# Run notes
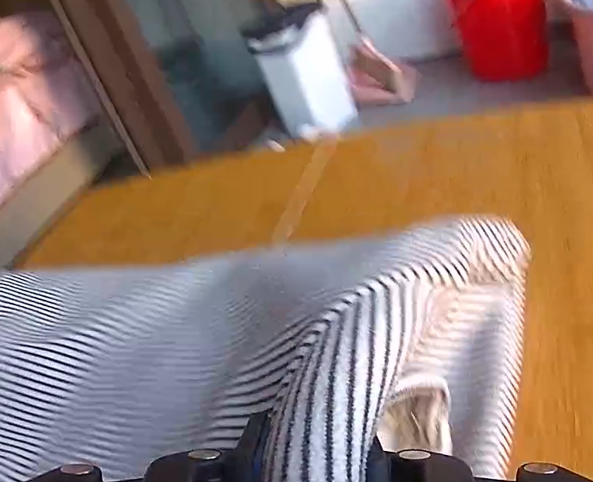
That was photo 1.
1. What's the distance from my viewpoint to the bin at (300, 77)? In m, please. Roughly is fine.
about 1.6 m
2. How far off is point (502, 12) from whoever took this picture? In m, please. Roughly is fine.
about 1.5 m
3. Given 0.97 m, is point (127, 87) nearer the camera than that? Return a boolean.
false
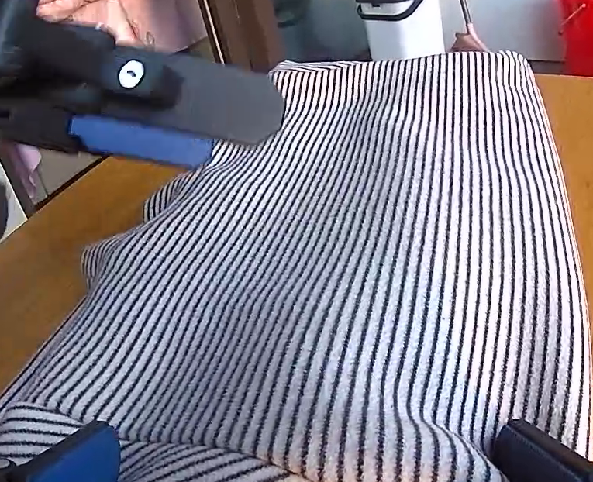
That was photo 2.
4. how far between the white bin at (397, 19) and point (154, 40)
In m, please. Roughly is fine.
about 0.8 m
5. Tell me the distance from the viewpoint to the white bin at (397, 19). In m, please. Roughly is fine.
about 1.5 m
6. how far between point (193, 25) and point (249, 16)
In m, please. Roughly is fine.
about 0.7 m
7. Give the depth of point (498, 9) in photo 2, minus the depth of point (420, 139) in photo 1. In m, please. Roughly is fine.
1.4 m
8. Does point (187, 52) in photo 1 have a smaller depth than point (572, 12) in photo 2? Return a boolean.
false
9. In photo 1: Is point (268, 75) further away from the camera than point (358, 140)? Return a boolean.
true
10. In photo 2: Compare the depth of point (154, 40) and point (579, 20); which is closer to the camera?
point (579, 20)
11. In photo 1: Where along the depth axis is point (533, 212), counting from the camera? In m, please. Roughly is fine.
about 0.3 m
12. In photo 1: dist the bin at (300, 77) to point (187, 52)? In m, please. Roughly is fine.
about 0.4 m
